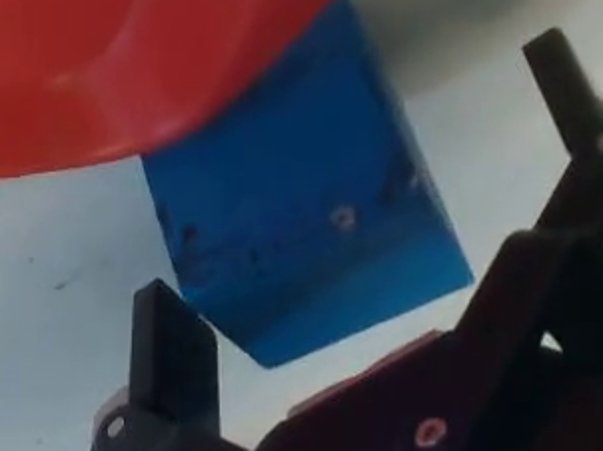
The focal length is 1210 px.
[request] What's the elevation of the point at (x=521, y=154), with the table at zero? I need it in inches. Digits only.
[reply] 0
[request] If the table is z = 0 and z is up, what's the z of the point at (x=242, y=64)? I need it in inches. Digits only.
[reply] 1
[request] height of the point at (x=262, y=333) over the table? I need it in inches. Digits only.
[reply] 2
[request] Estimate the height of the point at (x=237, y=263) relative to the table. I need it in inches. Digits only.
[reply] 2
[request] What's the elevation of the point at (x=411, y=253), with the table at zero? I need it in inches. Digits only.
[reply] 2
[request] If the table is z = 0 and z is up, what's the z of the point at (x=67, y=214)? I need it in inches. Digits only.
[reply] 0
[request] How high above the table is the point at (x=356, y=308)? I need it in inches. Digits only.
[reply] 2
